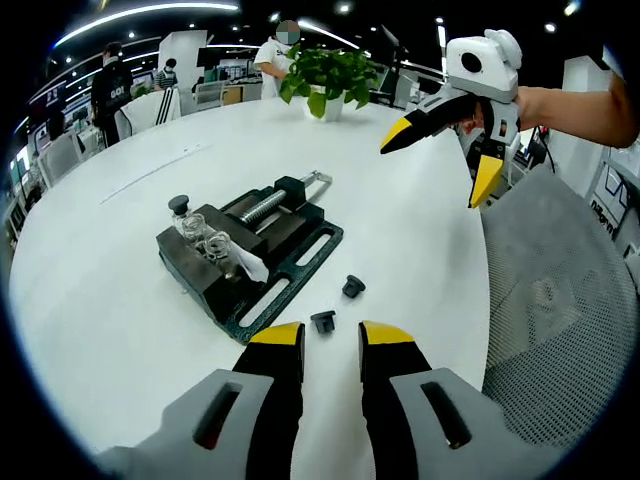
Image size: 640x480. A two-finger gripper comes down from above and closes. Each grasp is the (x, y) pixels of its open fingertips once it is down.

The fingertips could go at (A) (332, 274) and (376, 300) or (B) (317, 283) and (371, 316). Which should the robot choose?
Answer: A

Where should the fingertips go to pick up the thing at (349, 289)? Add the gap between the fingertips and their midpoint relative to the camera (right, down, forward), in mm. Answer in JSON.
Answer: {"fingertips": [[323, 271], [382, 309]], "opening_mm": 62, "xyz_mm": [21, 48, 174]}

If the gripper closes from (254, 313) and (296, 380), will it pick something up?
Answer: No

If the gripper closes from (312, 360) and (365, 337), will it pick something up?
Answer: No

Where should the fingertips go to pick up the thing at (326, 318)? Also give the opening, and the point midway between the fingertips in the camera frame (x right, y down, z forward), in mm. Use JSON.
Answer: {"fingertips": [[319, 305], [328, 347]], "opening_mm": 36, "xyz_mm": [-3, 68, 146]}

